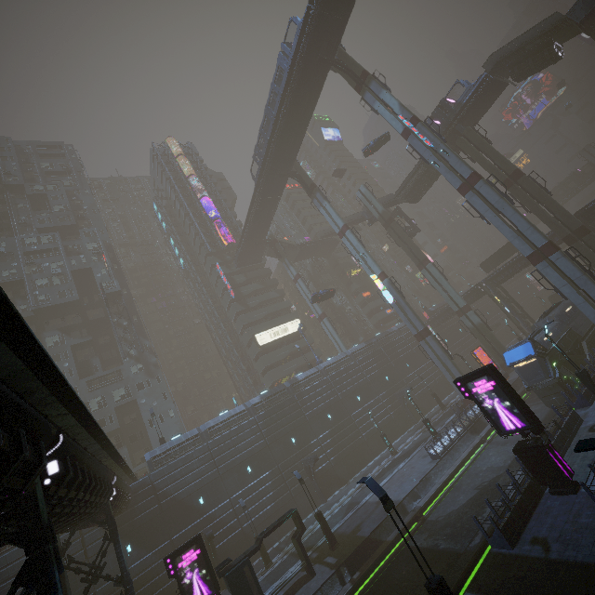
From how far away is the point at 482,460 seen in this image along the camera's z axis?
928 inches

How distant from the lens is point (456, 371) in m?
34.8

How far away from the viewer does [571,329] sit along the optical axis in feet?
86.3

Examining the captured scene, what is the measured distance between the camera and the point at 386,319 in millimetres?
67812

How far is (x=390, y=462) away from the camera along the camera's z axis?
3303cm

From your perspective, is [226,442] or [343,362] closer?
[226,442]

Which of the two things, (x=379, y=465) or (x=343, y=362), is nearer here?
(x=379, y=465)

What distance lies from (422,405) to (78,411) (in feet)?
155

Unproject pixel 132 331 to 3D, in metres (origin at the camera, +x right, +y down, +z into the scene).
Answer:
(-28.19, 5.80, 50.81)

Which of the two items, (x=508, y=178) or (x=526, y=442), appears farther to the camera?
(x=508, y=178)

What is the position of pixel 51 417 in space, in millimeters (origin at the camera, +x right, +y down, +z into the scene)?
(-7090, 3471, 8578)

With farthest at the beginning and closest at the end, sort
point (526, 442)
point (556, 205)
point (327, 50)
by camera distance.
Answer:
point (327, 50) → point (556, 205) → point (526, 442)

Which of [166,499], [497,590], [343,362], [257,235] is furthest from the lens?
[257,235]

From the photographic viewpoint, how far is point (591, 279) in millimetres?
23625

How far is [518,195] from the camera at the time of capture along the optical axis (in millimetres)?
34344

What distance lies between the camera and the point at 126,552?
26.3 m

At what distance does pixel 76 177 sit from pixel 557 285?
276ft

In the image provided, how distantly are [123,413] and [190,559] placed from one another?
36.5 m

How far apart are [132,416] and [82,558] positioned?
24.6 m

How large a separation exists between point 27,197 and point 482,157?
78081 millimetres

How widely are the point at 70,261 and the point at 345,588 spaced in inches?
2282

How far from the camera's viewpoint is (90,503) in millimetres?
13562

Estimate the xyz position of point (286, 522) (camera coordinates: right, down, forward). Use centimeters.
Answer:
(-114, 2395, 3161)
